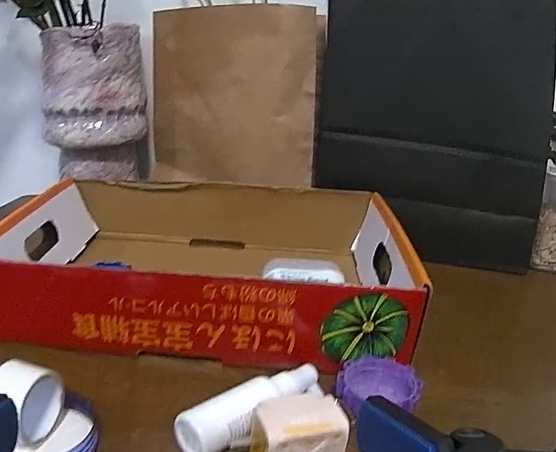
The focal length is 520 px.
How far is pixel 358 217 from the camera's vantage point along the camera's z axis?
55.3 centimetres

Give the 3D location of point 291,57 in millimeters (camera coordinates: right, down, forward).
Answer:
(20, -195, 584)

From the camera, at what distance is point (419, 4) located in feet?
1.658

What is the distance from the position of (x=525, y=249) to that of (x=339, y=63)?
0.289 metres

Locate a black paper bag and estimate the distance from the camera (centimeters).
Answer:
(440, 86), 52.3 centimeters

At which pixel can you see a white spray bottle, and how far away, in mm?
(237, 412), 271 mm

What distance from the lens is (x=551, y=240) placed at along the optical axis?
55.7cm

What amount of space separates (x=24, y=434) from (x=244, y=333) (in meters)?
0.158

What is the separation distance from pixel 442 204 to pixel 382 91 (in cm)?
13.6

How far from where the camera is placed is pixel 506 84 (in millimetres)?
507

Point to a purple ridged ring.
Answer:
(381, 380)

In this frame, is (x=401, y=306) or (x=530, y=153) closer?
(x=401, y=306)

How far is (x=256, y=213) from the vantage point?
1.817 feet

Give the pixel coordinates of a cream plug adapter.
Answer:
[300, 447]

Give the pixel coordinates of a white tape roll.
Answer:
[34,394]

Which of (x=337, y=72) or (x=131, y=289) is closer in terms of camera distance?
(x=131, y=289)

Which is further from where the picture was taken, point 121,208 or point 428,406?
point 121,208

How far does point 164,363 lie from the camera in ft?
1.145

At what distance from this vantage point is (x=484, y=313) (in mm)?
463

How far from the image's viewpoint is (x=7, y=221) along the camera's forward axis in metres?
0.398

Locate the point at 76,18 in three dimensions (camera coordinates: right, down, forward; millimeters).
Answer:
(-238, -263, 575)

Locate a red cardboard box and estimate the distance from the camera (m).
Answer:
[188, 324], 0.340 m

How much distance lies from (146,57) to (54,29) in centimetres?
15.1
